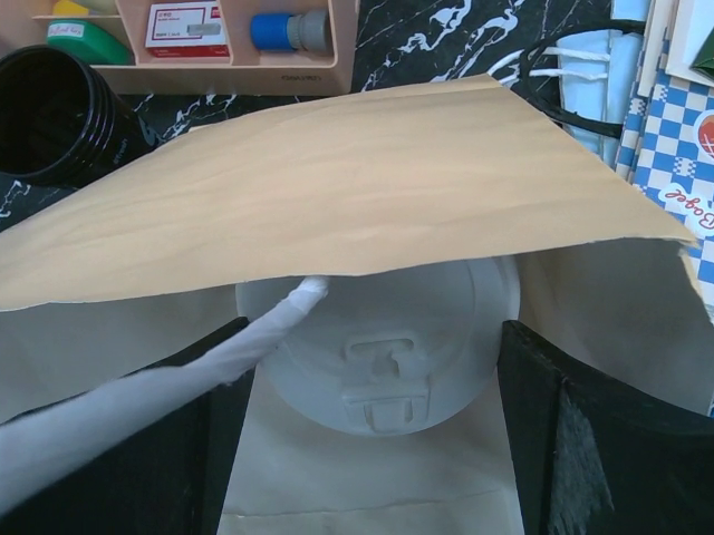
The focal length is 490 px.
How far is point (427, 332) from where the picture was taken? (Unit: meters) Use a full sentence.

From where the picture was taken, point (427, 332) is about 0.139 metres away.

Could you estimate how far the black cup seen at (44, 112) is from the camera? (Unit: meters) Use a full sentence.

The black cup seen at (44, 112) sits 0.367 metres from the camera.

how much further back is the white lid seen at (380, 356) compared to point (556, 395)
(Unit: meters) Use a full sentence.

How much farther the white lid seen at (380, 356) is than point (556, 395) from the camera: 0.052 metres.

Say which is more distant from the camera: point (200, 56) or point (686, 105). Use a full sentence.

Of the pair point (200, 56) and point (686, 105), the one farther out is point (200, 56).

Looking at this photo, is point (359, 246) or point (490, 276) farther from where the picture was taken? Tell me briefly.

For point (359, 246) versus point (490, 276), the deeper object is point (490, 276).

Distance of point (56, 461) from the lens? (Unit: meters) Tell me briefly.

Along the camera's viewing axis, point (56, 461) is 0.063 metres out.

Taking depth into account, what's the distance between the black cup seen at (44, 112) and the white lid seen at (380, 356)? (Unit: meters) Use a full sentence.

Measured point to point, the black cup seen at (44, 112) and the white lid seen at (380, 356) are 0.350 metres apart.

